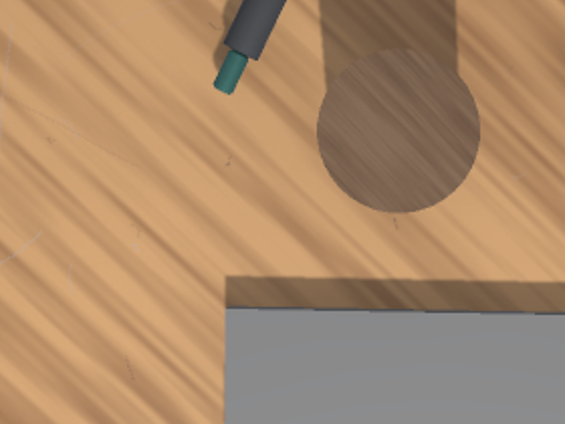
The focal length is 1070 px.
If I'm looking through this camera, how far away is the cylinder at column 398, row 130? About 22.3 centimetres.
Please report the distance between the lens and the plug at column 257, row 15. About 27.2 centimetres.
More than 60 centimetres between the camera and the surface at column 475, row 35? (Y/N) N.
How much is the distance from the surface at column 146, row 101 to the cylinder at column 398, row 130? About 8.7 centimetres.
